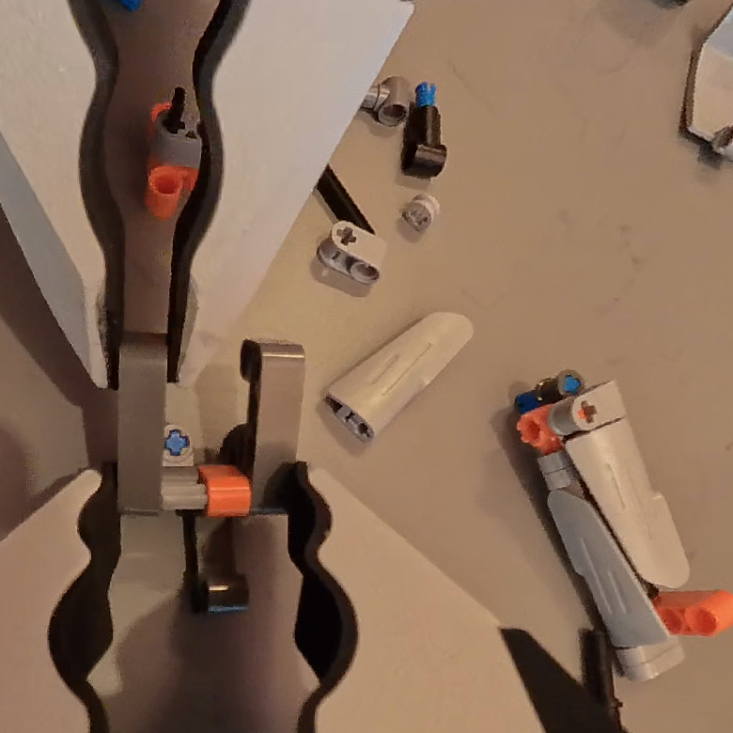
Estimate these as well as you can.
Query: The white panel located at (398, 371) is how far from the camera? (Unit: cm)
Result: 17.9
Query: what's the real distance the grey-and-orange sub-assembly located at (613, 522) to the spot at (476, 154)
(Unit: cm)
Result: 10.3
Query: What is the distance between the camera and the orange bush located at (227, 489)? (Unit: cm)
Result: 13.5
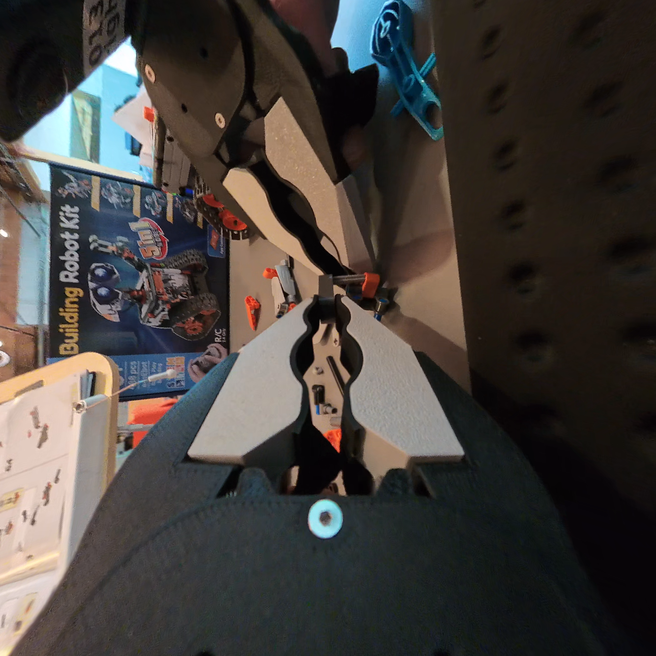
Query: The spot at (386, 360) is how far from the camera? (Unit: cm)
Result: 9.1
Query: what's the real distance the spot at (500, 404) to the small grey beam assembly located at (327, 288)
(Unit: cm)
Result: 8.9
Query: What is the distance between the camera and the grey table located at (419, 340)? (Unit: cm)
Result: 14.7
